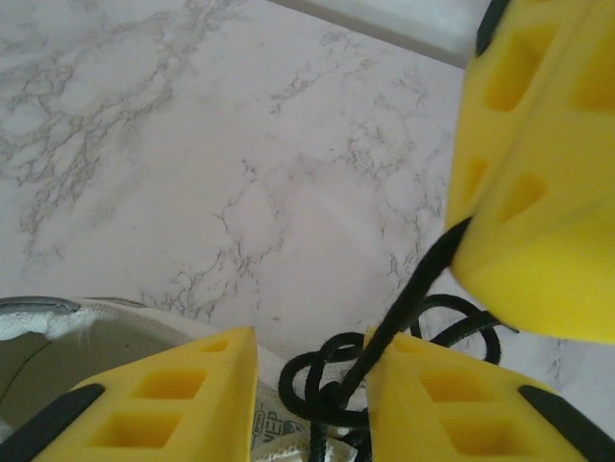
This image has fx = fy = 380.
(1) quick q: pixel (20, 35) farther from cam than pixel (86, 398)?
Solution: Yes
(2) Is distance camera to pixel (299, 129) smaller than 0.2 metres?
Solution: No
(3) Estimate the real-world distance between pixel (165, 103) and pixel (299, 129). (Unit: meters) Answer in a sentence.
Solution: Measured in 3D, the distance from pixel (165, 103) to pixel (299, 129) is 0.11 metres.
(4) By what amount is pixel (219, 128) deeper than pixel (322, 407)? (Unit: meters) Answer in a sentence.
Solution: From the viewpoint, pixel (219, 128) is farther than pixel (322, 407) by approximately 0.20 metres.
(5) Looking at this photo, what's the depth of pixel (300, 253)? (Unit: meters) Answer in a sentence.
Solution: Pixel (300, 253) appears at a camera distance of 0.23 metres.
